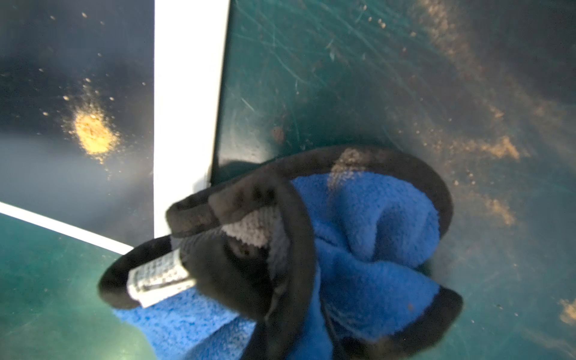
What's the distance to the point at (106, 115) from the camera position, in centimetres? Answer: The camera is 9.7 cm from the point at (106, 115).
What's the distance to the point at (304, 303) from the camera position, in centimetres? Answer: The camera is 6.3 cm from the point at (304, 303).
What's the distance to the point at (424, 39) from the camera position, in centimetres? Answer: The camera is 7.2 cm from the point at (424, 39).
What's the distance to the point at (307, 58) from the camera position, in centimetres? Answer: The camera is 7.8 cm from the point at (307, 58).
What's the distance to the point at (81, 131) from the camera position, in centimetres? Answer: The camera is 10.2 cm from the point at (81, 131).
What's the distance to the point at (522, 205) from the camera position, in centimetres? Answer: The camera is 8.5 cm from the point at (522, 205).
